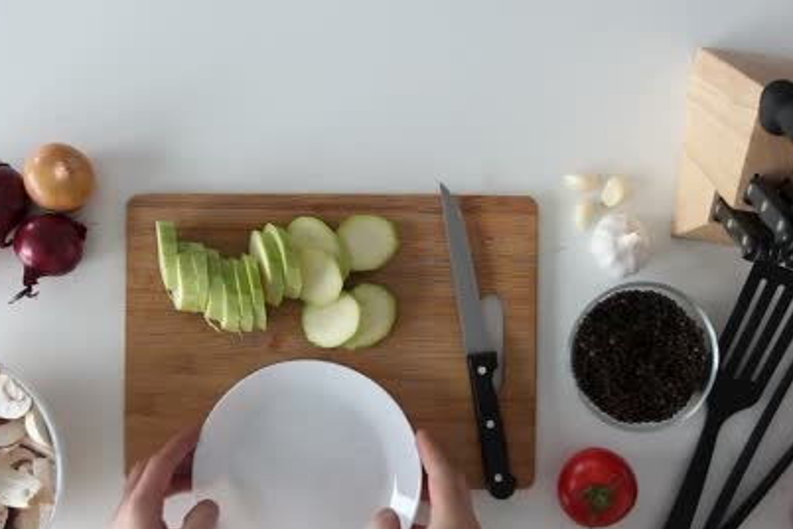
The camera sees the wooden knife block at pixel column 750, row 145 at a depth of 35.1 in.
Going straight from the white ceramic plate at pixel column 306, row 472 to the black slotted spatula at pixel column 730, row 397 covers 13.7 in.
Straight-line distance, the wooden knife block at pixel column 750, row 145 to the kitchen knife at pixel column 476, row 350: 10.7 in.
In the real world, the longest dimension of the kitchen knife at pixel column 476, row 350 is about 10.0 in.
